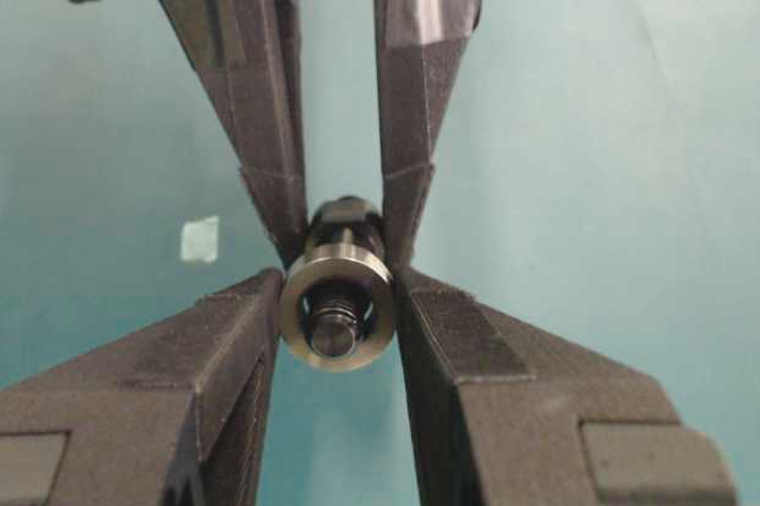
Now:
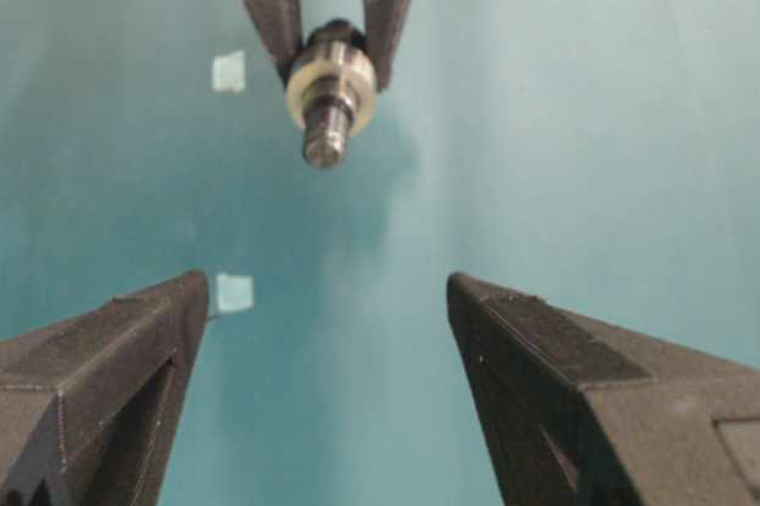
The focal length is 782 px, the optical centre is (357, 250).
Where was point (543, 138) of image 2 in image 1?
[575, 300]
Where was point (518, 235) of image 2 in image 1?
hidden
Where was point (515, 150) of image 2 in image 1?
[541, 315]
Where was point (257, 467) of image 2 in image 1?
out of view
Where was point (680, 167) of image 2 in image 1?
[740, 340]
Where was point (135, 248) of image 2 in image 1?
hidden
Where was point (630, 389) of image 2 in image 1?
on the gripper
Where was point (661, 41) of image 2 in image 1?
[707, 184]
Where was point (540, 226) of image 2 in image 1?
hidden
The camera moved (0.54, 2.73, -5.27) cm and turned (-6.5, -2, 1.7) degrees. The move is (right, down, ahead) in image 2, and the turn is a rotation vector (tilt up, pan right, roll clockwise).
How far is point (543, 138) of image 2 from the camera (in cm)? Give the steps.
Same point in image 1: (575, 300)
Lens distortion: small
With the camera's turn undone = (575, 300) rotated by (6.5, 2, -1.7) degrees = (605, 204)
Shift in y = 204 - 138 = 66 px
Pixels from centre = 204 - 250 = -46 px
Depth = (focal length * move down - pixels from centre * move ahead) / shift = (782 * 2.73 - (-46) * (-5.27)) / 66 = (2134.86 - 242.42) / 66 = 1892.44 / 66 = 28.7 cm
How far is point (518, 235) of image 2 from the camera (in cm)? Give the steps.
Same point in image 1: hidden, so can't triangulate
Depth ≈ 26.8 cm
